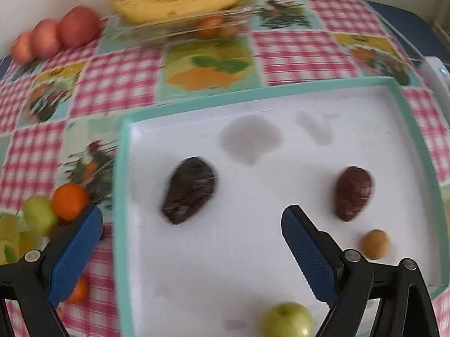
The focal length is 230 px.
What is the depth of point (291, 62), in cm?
23.8
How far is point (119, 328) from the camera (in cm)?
15.0
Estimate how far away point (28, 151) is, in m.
0.263
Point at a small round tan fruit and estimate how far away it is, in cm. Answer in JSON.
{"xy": [376, 242], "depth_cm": 12.3}
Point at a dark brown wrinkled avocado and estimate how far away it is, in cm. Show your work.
Location: (192, 184)
Edges: (165, 216), (208, 165)
Span in pixels = sqrt((208 - 165)**2 + (216 - 165)**2) = 67 px
Actual span ~ 5.1 cm
Depth = focal length * actual span / span in pixels = 230 * 5.1 / 67 = 17.5 cm
